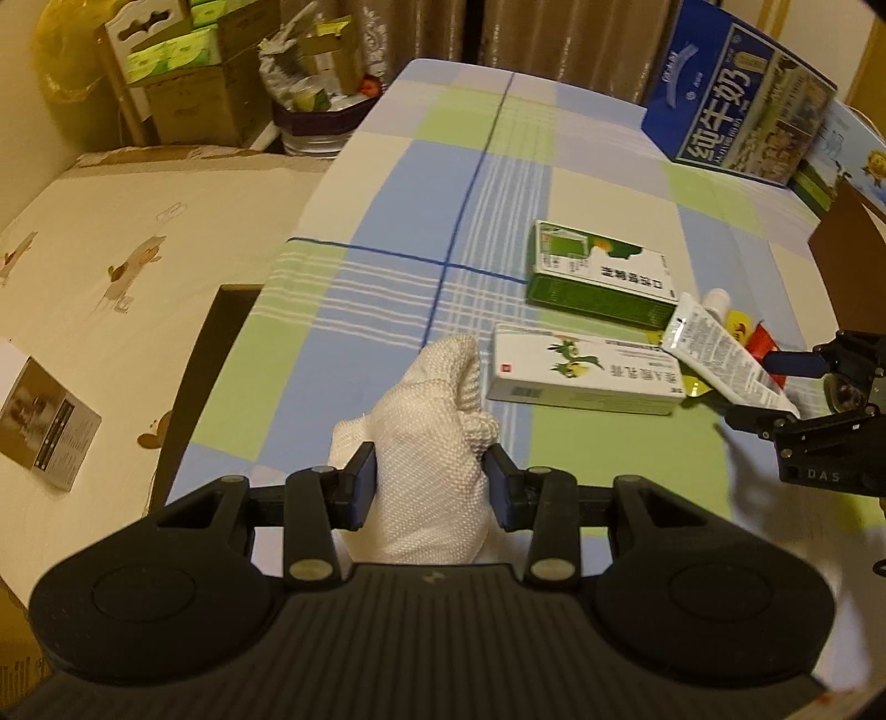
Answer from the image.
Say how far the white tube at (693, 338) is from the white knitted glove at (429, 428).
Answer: I get 20.8 cm.
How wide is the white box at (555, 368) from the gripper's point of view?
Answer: It's about 4.5 cm across.
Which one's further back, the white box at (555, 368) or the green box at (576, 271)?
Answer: The green box is further.
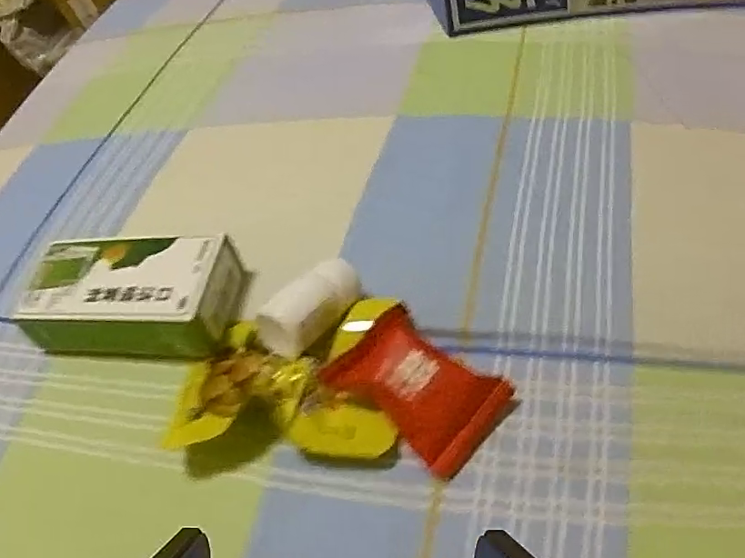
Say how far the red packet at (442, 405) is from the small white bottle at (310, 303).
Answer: I get 7.4 cm.
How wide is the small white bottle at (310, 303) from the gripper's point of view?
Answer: It's about 2.7 cm across.
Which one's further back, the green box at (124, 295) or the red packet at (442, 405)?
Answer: The green box is further.
